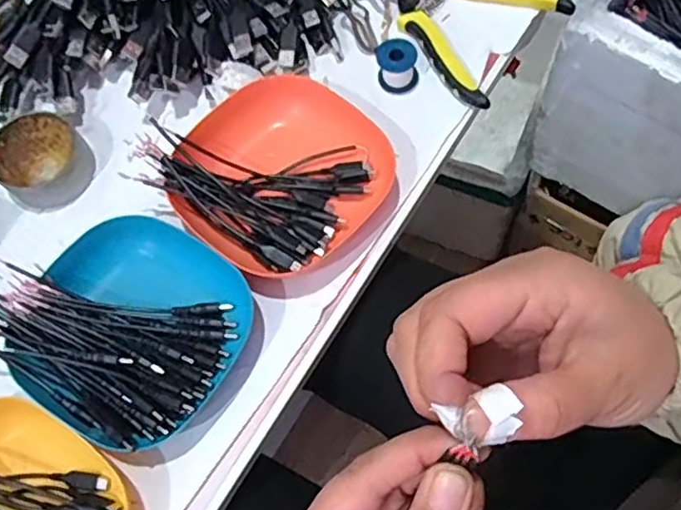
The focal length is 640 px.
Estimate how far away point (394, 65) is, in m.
0.464
